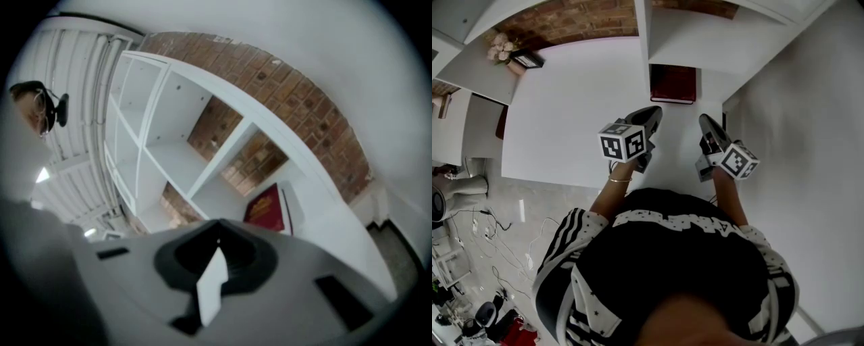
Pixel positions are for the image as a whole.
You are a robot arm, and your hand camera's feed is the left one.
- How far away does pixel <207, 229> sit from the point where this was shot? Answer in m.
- 0.091 meters
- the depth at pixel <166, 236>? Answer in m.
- 0.063 meters
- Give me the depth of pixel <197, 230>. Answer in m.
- 0.083 meters
